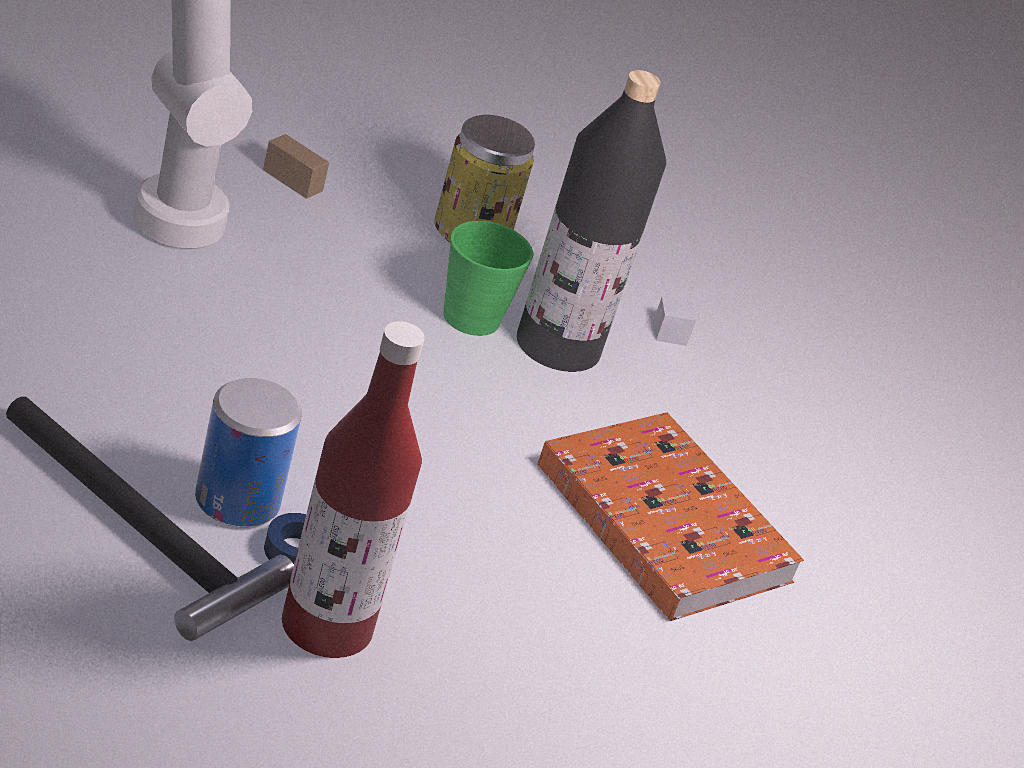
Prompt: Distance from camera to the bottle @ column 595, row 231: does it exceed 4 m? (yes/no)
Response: no

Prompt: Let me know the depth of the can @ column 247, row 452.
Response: 1.65 m

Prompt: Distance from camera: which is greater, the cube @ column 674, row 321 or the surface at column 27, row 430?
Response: the cube @ column 674, row 321

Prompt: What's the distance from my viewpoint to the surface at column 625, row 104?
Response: 1.85 m

